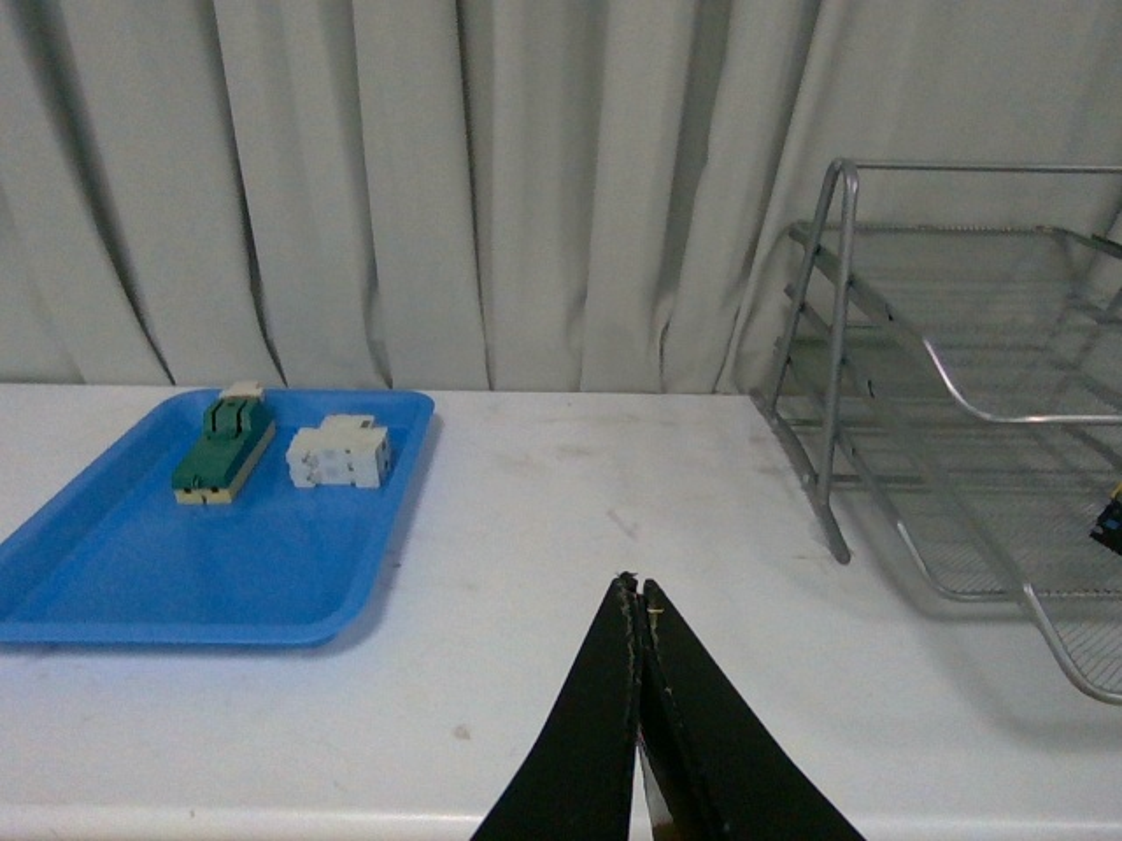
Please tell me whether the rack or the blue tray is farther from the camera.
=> the blue tray
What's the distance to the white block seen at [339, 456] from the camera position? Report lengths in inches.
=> 22.5 inches
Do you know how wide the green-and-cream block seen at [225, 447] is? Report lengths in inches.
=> 2.2 inches
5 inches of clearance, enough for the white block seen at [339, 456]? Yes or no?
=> yes
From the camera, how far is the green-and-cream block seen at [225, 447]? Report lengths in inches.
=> 23.0 inches
